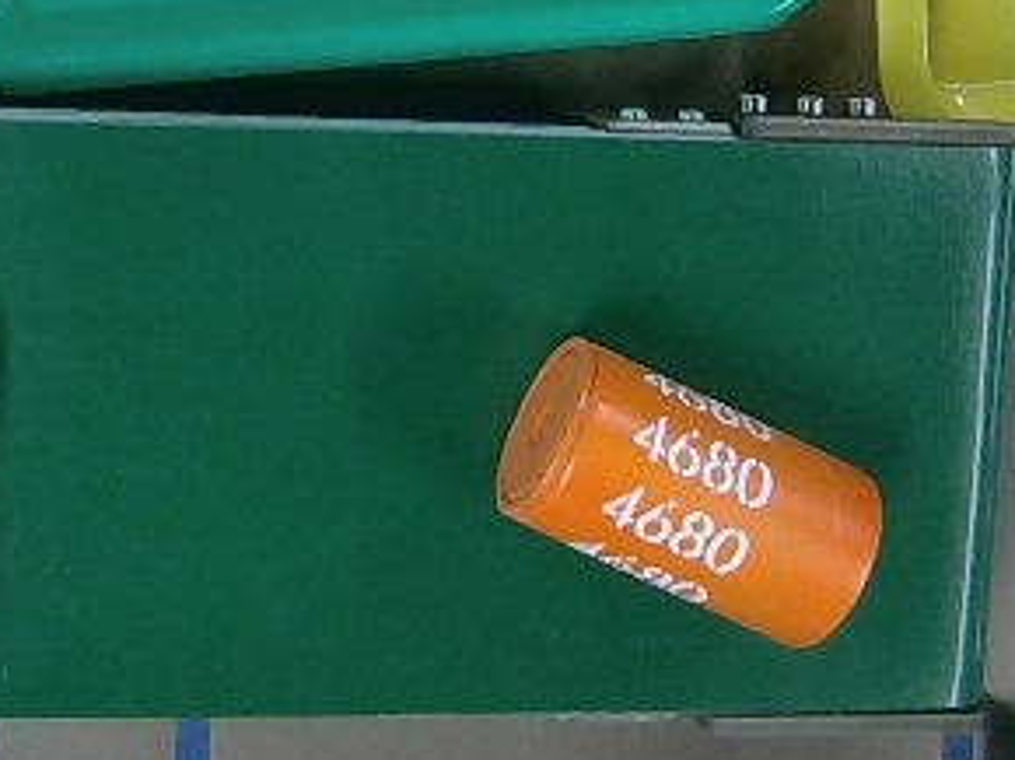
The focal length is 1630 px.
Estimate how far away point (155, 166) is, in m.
0.393
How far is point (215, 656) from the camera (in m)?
0.409
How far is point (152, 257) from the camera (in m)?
0.396
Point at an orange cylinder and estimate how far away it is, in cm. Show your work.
Position in the image: (635, 467)
Edge pixels: (516, 415), (865, 576)
Apparent span = √((865 - 516)² + (576 - 415)²) = 384 px
Physical span ≈ 9.3 cm
Distance from the camera = focal length × physical span / apparent span = 1630 × 9.3 / 384 = 39.5 cm
